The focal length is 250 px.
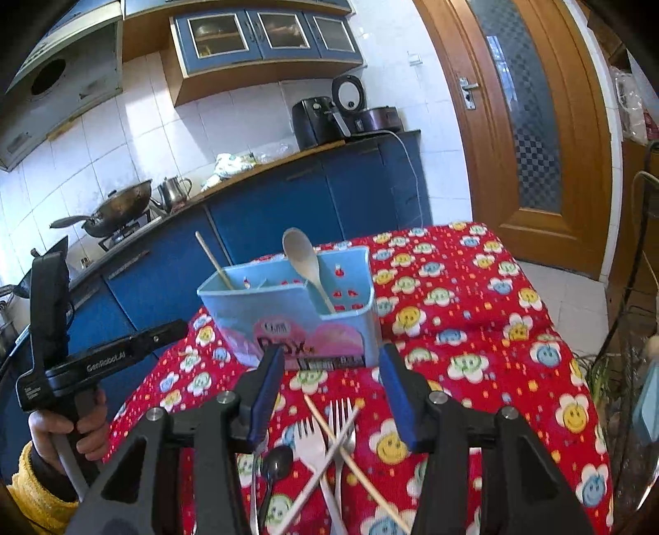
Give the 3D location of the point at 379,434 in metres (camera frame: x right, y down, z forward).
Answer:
(0.040, 0.123, 0.179)

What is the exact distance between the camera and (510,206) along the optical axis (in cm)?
105.5

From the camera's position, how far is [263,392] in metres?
0.083

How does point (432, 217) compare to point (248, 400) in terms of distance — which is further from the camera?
point (432, 217)

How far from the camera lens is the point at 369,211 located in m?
1.124

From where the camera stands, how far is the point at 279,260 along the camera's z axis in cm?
27.9

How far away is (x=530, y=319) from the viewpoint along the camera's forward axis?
0.225 metres

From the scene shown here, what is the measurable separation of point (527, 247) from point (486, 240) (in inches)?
42.57

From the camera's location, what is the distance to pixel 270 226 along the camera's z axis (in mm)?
824

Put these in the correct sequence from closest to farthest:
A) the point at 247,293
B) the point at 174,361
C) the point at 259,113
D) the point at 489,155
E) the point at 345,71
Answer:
the point at 247,293, the point at 174,361, the point at 489,155, the point at 259,113, the point at 345,71

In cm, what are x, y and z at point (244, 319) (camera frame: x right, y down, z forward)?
(-8.8, 3.5, 24.8)

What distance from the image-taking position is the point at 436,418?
68mm

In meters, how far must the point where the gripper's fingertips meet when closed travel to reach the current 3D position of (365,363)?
0.137

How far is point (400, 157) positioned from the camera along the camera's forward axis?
1.191 meters

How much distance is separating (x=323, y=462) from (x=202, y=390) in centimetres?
19.9

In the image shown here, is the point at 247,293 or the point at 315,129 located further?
the point at 315,129

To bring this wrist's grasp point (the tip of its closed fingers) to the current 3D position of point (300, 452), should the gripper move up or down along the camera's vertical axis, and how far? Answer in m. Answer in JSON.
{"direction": "down", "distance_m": 0.104}

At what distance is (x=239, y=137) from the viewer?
1102 millimetres

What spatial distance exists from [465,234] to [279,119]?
1.294 meters

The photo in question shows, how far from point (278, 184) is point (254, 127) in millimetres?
660

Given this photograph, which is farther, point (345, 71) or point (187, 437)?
point (345, 71)

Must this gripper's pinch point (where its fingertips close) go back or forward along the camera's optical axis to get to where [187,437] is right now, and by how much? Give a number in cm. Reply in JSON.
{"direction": "back", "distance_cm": 6.8}

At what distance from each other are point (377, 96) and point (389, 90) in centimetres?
10.2

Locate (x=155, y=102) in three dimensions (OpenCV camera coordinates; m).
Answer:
(-0.854, -0.895, 0.751)

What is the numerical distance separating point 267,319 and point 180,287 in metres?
0.578

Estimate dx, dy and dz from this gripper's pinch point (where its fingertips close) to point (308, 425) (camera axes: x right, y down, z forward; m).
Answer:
(-0.021, 0.090, 0.074)

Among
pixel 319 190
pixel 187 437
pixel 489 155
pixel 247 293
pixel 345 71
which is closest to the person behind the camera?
pixel 187 437
